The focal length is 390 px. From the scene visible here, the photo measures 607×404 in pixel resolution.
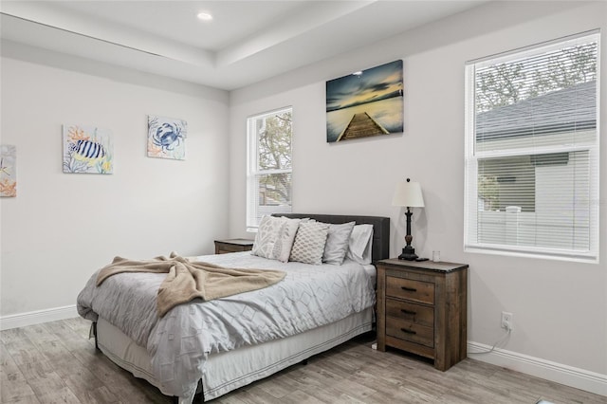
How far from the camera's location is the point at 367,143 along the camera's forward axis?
3863 mm

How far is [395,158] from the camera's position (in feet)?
11.9

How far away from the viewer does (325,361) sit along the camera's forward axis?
299 centimetres

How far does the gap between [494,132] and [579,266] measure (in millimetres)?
1126

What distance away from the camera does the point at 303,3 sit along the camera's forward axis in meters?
3.44

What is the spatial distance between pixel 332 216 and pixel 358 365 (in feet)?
5.01

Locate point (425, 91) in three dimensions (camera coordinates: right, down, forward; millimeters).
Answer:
(1057, -958, 3406)

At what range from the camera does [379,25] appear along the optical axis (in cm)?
342

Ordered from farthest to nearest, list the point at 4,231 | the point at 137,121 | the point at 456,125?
1. the point at 137,121
2. the point at 4,231
3. the point at 456,125

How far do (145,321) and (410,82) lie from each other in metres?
2.86

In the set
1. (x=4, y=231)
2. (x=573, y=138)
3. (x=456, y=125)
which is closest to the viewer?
(x=573, y=138)

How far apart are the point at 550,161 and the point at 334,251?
1805 millimetres

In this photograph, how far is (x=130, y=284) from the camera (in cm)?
271

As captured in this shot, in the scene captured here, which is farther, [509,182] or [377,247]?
[377,247]

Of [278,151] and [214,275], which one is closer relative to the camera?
[214,275]

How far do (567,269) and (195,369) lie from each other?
2.45 meters

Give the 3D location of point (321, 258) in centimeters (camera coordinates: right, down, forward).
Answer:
(17, 51, 355)

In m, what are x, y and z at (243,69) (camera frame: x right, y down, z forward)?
(-0.71, -1.56, 4.63)

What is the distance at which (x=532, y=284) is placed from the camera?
110 inches

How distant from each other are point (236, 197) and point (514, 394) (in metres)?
4.00

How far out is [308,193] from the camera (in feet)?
14.7

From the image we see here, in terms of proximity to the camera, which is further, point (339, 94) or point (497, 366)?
point (339, 94)

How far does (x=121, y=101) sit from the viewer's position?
14.9ft
